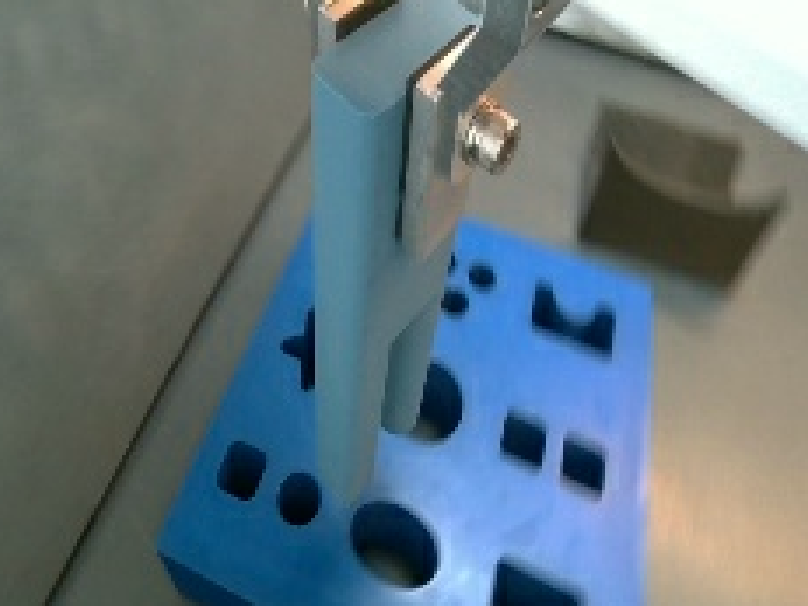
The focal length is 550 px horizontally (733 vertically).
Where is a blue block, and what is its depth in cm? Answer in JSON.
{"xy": [487, 583], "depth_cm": 26.5}
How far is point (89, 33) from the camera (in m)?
0.36
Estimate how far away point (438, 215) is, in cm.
14.1
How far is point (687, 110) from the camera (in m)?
0.54
